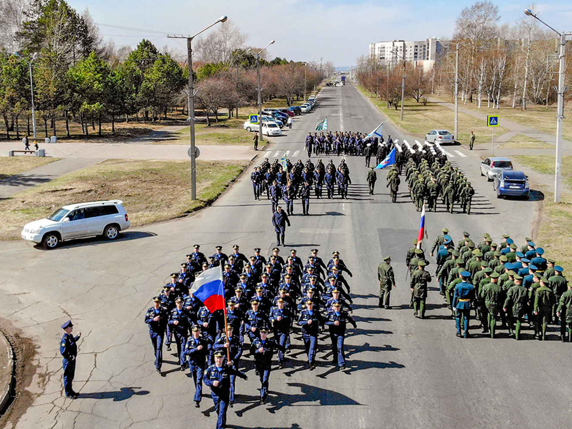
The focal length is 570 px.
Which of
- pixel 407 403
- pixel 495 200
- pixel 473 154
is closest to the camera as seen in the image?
pixel 407 403

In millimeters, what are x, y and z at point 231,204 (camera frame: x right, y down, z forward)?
(-2656, -467, 27951)

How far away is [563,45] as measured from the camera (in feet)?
78.0

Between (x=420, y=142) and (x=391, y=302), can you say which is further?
(x=420, y=142)

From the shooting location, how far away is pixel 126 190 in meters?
31.3

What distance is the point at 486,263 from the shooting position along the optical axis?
1432 centimetres

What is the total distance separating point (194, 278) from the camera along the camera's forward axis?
14504mm

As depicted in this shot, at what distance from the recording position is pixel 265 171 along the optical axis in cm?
2913

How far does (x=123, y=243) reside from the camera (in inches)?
866

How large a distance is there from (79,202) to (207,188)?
22.1 ft

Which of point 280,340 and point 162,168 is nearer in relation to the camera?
point 280,340

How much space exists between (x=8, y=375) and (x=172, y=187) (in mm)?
21432

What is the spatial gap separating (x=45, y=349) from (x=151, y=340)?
250cm

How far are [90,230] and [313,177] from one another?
10801 millimetres

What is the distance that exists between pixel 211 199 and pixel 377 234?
10416mm

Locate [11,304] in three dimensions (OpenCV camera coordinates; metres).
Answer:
(-7.45, 2.46, 15.91)

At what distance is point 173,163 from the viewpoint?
132 ft

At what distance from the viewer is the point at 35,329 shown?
1412 centimetres

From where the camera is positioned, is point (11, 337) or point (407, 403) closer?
point (407, 403)

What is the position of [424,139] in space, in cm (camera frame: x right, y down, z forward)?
(1286, -693, 5236)

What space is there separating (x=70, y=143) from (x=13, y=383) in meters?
44.5

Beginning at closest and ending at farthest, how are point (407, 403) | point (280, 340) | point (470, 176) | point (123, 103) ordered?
point (407, 403), point (280, 340), point (470, 176), point (123, 103)

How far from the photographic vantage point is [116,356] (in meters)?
12.3
